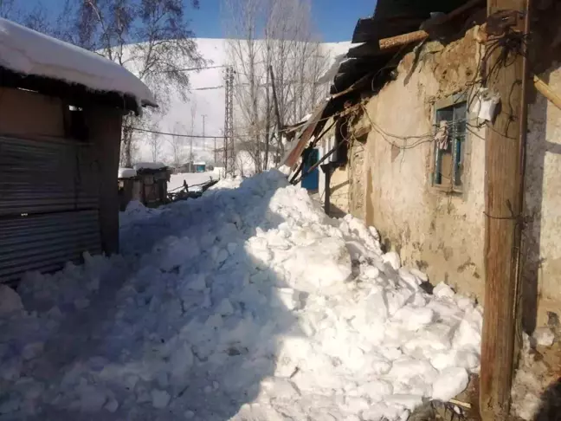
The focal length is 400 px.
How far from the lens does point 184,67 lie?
63.6 ft

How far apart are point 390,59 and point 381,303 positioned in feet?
11.9

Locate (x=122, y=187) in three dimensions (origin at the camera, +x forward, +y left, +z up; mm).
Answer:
(12734, 5029, 730)

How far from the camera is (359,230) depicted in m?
6.36

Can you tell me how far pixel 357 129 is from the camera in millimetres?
7887

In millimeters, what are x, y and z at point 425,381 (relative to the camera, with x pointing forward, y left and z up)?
(3246, -1177, -1387)

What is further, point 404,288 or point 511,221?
point 404,288

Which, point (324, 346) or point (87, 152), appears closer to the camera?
point (324, 346)

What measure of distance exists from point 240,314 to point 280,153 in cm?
1523

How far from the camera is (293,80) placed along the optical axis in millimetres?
22547

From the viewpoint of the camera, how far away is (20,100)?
419 cm

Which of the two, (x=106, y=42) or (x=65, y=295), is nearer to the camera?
(x=65, y=295)

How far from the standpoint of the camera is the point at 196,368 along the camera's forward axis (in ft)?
11.8

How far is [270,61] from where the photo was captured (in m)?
21.3

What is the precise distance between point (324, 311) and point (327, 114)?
5.57m

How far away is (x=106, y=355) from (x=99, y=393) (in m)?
0.54

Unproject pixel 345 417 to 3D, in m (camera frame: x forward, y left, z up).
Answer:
(3.01, -0.49, -1.55)

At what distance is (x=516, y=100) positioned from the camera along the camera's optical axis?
292 cm

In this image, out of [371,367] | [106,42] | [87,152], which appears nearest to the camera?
[371,367]

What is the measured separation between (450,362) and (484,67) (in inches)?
96.6

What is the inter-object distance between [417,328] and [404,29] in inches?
132

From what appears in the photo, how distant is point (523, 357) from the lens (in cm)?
316

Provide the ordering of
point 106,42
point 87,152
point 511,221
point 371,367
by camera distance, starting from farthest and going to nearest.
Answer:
point 106,42 > point 87,152 > point 371,367 > point 511,221
